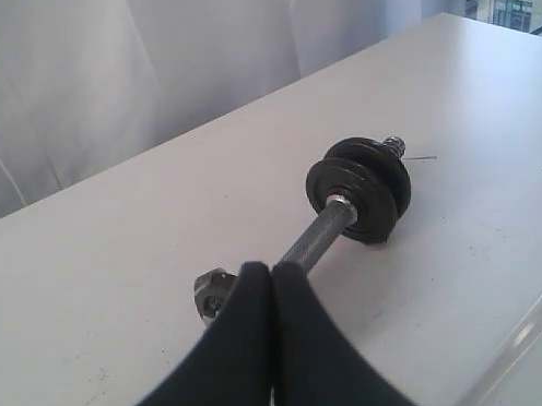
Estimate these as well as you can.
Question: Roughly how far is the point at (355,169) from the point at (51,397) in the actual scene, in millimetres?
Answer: 300 millimetres

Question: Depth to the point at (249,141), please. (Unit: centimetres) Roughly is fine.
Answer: 71 centimetres

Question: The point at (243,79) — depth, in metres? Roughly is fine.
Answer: 0.80 metres

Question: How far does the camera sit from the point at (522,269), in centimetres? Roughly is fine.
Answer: 47 centimetres

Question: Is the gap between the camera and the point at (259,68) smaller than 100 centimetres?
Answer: Yes

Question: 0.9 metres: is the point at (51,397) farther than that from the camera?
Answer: No

